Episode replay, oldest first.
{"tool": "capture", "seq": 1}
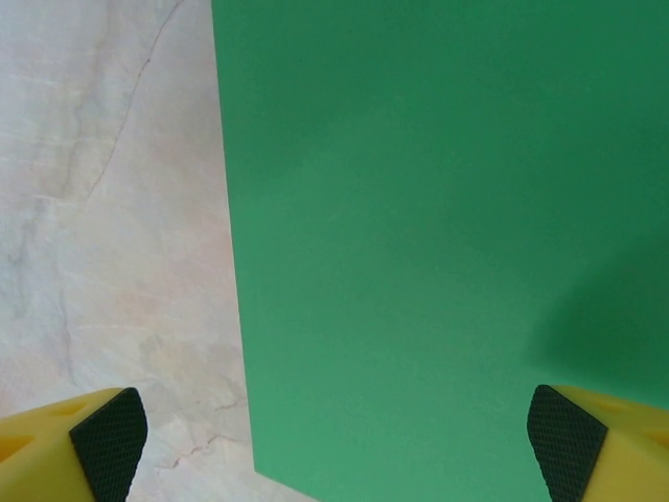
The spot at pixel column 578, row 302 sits 9.1 cm from the camera.
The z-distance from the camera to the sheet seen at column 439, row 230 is 9.9 cm.
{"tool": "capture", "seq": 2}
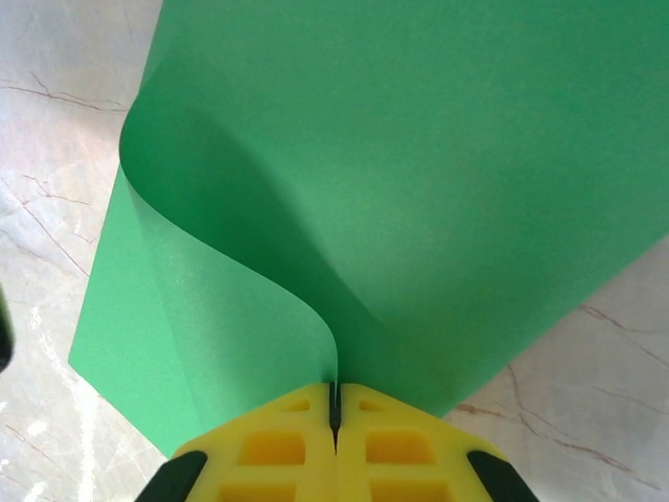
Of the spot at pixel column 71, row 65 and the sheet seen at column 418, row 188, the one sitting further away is the spot at pixel column 71, row 65.
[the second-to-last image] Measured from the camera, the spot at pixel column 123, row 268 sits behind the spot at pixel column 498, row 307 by 5.9 cm.
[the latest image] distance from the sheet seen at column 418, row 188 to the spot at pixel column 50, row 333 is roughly 14.2 cm
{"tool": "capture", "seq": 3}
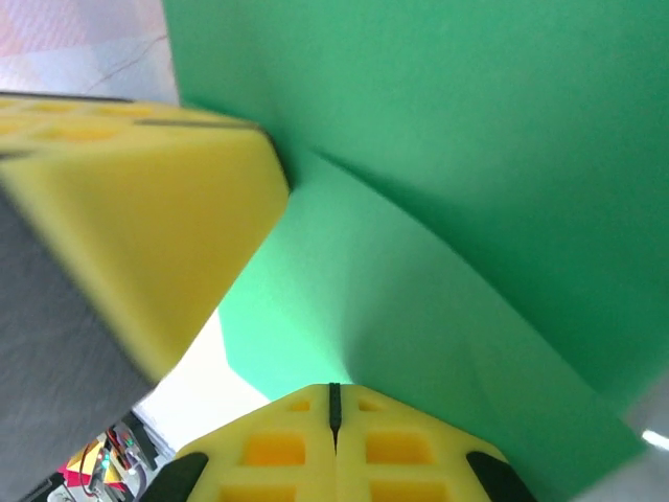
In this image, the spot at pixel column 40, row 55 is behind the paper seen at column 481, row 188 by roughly 7.2 cm.
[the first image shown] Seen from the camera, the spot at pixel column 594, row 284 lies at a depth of 8.8 cm.
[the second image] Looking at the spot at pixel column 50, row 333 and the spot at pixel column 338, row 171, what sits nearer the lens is the spot at pixel column 338, row 171.
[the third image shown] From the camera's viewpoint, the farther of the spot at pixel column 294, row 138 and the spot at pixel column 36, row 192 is the spot at pixel column 294, row 138.
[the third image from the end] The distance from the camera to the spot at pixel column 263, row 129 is 10.9 cm.
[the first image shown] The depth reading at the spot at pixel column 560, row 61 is 7.6 cm.
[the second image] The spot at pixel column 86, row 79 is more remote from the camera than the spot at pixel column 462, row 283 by 2.6 cm.
